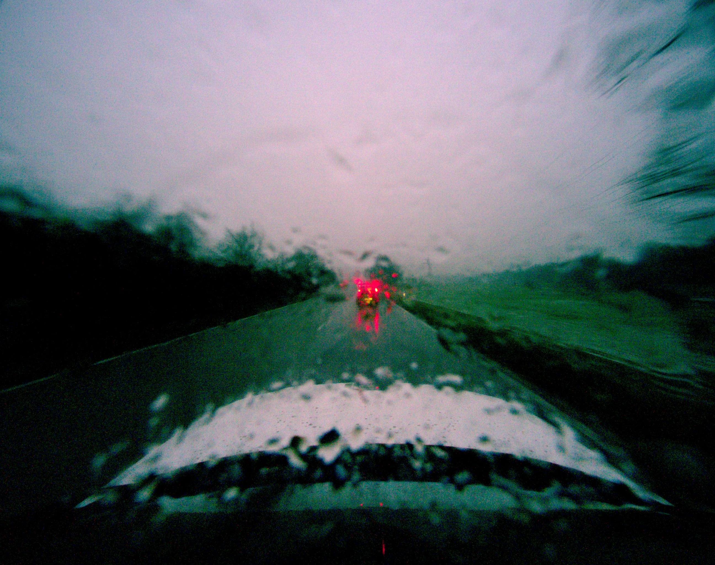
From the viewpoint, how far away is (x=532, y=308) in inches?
1557

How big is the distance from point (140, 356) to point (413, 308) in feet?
40.6

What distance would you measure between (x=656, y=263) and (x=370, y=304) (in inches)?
519

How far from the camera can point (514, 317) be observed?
1212 inches

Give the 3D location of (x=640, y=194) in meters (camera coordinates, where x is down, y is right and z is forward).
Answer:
(-1.95, 6.37, 6.12)

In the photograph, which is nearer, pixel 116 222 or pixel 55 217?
pixel 55 217

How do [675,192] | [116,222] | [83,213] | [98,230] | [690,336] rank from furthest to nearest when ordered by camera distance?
[116,222], [98,230], [83,213], [675,192], [690,336]

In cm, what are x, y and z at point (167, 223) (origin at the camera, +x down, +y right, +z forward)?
(-332, -1154, 1580)

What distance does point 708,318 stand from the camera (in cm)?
491

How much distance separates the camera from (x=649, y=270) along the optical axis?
6.08m

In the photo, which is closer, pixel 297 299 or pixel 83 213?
pixel 83 213

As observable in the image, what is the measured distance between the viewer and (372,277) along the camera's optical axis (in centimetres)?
1765

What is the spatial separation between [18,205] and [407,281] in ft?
62.9

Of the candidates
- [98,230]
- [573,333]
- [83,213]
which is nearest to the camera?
[83,213]

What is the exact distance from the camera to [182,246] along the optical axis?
16.3 m

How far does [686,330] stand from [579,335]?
18466 mm

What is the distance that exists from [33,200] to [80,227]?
1.46 meters

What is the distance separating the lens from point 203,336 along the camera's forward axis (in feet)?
26.7

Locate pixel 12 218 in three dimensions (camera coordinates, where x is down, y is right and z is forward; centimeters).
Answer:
(-195, -1113, 850)

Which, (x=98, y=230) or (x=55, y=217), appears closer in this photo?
(x=55, y=217)

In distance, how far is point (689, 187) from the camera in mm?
5336

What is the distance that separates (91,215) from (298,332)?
11835mm

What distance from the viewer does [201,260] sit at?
57.5 feet
